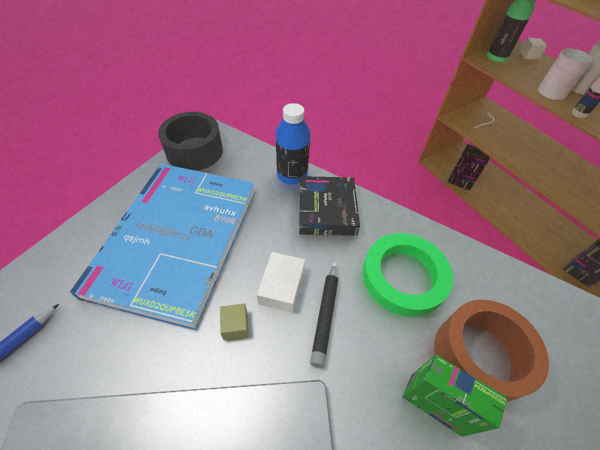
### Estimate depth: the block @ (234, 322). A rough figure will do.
16 inches.

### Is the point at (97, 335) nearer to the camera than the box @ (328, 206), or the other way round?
The point at (97, 335).

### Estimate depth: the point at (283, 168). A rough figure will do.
22 inches.

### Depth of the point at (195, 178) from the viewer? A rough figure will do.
21 inches.

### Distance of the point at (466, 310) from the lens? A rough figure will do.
16 inches.

